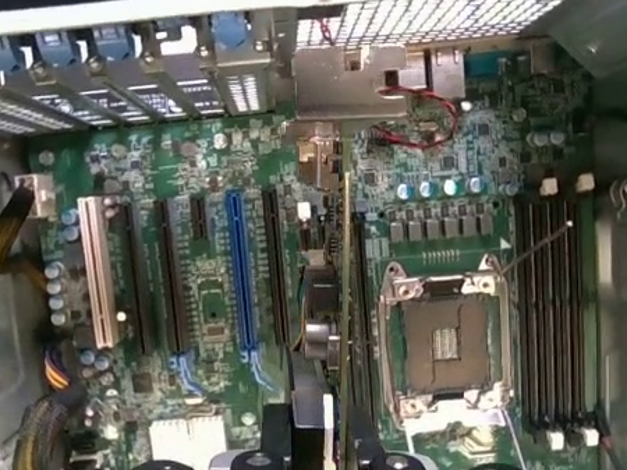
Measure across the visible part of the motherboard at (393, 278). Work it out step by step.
Physical size ≈ 31.9 cm
Edges: (47, 288), (594, 273)
Size in the image = √((594 - 47)² + (288 - 273)²) = 547 px
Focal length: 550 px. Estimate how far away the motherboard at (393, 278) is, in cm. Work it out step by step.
Depth = focal length × physical size / size in the image = 550 × 31.9 / 547 = 32.1 cm
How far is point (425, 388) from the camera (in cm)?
32.6
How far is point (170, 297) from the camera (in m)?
0.315
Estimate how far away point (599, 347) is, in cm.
32.4
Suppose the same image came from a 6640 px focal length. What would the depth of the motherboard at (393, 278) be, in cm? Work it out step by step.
Depth = focal length × physical size / size in the image = 6640 × 31.9 / 547 = 387.2 cm
